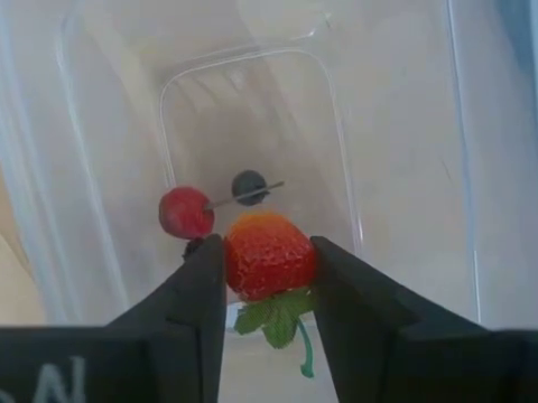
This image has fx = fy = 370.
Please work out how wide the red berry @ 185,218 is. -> Looks like 2.3cm.
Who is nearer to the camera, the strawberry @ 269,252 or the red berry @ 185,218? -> Closer: the strawberry
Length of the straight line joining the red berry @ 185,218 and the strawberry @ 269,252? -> Close to 6.6cm.
